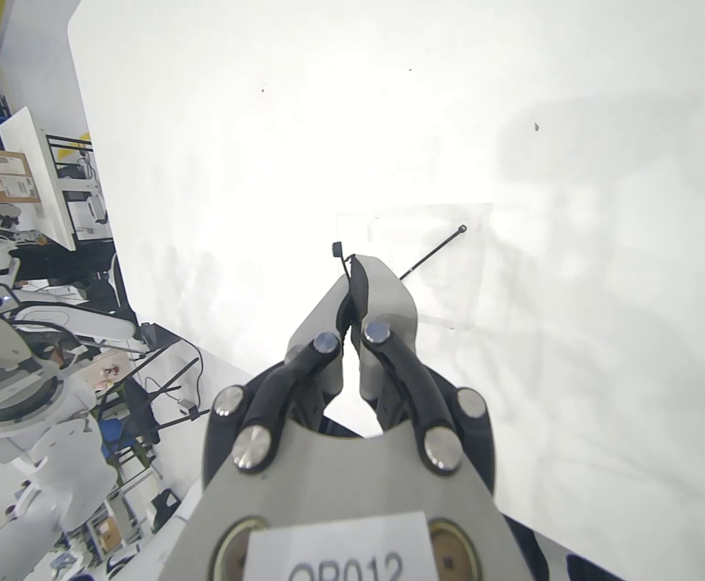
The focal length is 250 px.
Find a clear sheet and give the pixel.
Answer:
[473,274]

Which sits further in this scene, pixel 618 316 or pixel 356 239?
pixel 356 239

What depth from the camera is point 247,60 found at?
246 mm

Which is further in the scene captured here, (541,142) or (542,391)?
(542,391)

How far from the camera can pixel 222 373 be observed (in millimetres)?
1678

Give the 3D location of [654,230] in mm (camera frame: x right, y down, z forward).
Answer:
(151, -22, 130)

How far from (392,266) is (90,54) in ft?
2.014

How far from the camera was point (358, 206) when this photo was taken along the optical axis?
22.3 centimetres

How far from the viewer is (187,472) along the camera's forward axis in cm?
229.5

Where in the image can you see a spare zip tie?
(433, 251)

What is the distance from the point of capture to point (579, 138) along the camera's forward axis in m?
0.139

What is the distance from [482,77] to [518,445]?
0.865 ft

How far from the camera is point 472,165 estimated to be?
0.169 metres

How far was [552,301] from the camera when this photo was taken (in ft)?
0.527

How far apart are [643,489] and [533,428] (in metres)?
0.063

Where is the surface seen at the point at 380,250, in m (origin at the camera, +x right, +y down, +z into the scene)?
(0.009, -0.020, 0.220)

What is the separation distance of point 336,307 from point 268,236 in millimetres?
226

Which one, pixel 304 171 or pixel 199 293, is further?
pixel 199 293

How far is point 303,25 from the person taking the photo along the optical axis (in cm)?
20.6
